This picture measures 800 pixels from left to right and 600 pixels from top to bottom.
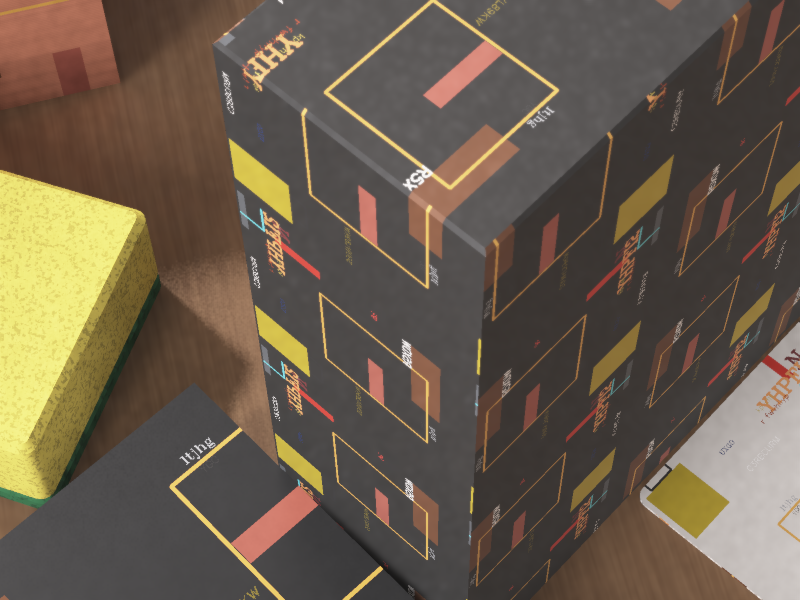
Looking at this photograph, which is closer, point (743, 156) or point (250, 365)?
point (743, 156)

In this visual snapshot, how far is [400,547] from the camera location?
432 mm

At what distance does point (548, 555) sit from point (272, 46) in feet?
0.600

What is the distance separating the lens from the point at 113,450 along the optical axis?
462mm

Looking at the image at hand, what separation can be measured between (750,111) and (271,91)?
9.7 cm

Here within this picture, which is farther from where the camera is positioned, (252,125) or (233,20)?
(233,20)

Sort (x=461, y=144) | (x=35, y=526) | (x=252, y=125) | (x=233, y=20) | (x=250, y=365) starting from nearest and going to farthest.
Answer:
1. (x=461, y=144)
2. (x=252, y=125)
3. (x=35, y=526)
4. (x=250, y=365)
5. (x=233, y=20)

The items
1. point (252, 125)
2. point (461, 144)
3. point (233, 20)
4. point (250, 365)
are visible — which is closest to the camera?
point (461, 144)

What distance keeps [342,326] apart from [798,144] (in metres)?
0.107

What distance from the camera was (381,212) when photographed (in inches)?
12.31

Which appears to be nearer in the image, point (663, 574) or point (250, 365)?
point (663, 574)

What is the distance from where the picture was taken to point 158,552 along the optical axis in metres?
0.448

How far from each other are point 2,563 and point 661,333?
0.536 ft

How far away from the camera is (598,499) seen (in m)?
0.460

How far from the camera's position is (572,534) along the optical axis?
46.1 centimetres

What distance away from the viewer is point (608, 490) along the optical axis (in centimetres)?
46.2

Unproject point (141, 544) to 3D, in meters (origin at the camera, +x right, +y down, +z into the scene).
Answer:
(-0.061, 0.057, 0.449)

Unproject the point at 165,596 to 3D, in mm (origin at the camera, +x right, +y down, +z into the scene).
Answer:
(-54, 69, 443)

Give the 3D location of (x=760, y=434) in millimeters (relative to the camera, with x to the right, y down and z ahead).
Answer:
(93, 35, 492)

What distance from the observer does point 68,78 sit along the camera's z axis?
0.542 meters

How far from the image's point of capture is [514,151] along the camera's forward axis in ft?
0.998

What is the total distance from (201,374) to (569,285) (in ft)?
0.612

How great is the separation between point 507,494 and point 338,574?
6.8 cm
